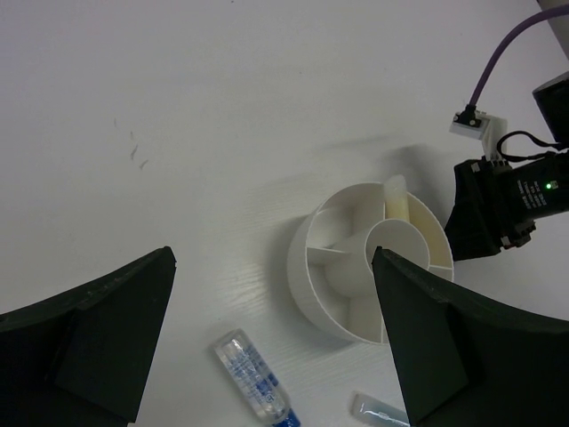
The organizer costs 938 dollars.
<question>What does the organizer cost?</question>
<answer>938 dollars</answer>
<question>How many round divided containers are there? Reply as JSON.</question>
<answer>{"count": 1}</answer>
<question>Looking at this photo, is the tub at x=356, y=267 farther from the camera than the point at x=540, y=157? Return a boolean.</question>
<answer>false</answer>
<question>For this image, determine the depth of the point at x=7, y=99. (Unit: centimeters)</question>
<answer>36.1 cm</answer>
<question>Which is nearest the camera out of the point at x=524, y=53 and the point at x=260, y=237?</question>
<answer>the point at x=260, y=237</answer>
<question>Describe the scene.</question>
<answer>A wrist or gripper camera looks down at a pale tabletop, with two dark gripper fingers at the lower edges. A round white container with dividers sits right of center, with a clear and blue tube-like item lying nearby. Part of a black robotic device with a purple cable shows at the right edge.</answer>
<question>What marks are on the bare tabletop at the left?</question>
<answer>A few small dark scuffs</answer>
